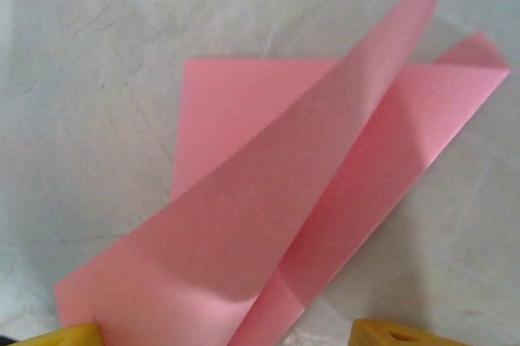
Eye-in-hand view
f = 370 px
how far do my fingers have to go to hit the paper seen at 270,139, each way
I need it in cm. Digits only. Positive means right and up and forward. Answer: 1.0, 4.8, 1.6
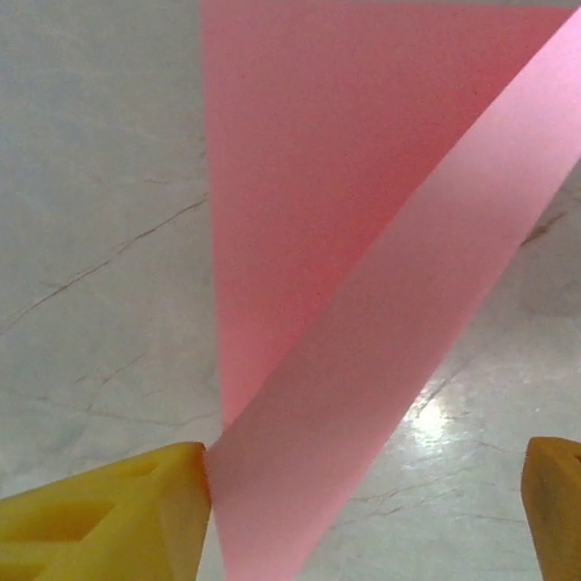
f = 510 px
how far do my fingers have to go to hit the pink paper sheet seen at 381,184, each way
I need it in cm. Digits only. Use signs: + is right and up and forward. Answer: 0.4, 4.1, 4.2
